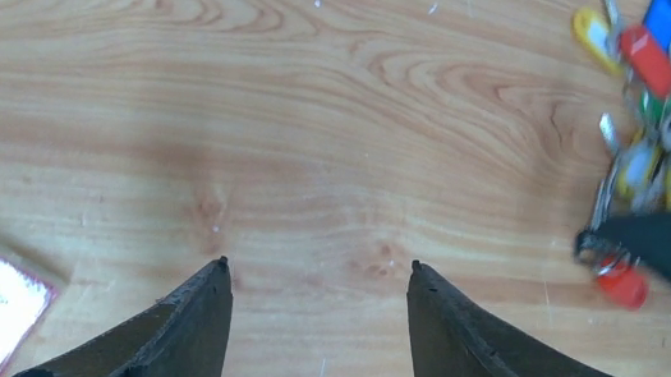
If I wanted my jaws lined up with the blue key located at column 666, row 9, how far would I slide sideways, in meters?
Right 0.208 m.
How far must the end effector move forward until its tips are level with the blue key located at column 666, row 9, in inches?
8.8 in.
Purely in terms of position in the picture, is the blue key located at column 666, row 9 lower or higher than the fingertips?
Higher.
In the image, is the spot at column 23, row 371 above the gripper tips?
No.
